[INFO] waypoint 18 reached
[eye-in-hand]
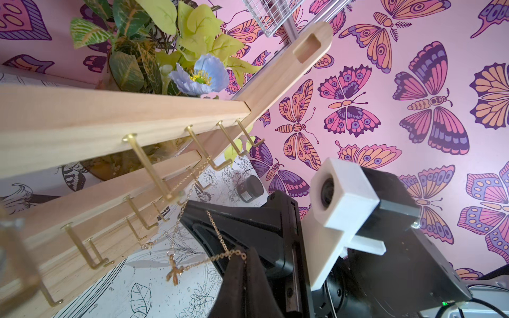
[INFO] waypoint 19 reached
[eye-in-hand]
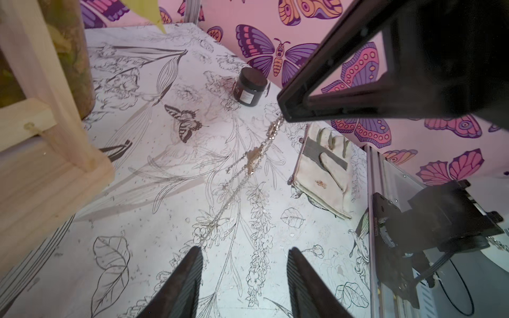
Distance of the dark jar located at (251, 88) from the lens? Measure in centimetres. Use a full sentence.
The distance between the camera and the dark jar located at (251, 88) comes out to 41.6 centimeters.
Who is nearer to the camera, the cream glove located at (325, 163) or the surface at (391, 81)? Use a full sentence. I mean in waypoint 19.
From the camera's viewpoint, the closer of the cream glove located at (325, 163) and the surface at (391, 81) is the surface at (391, 81).
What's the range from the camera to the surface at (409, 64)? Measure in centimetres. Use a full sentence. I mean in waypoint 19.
The depth of the surface at (409, 64) is 7.9 centimeters.
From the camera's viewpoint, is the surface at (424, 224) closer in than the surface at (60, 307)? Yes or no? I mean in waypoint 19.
no
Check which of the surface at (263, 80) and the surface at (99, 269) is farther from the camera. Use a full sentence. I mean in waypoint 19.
Comparing the surface at (99, 269) and the surface at (263, 80), the more distant object is the surface at (263, 80).
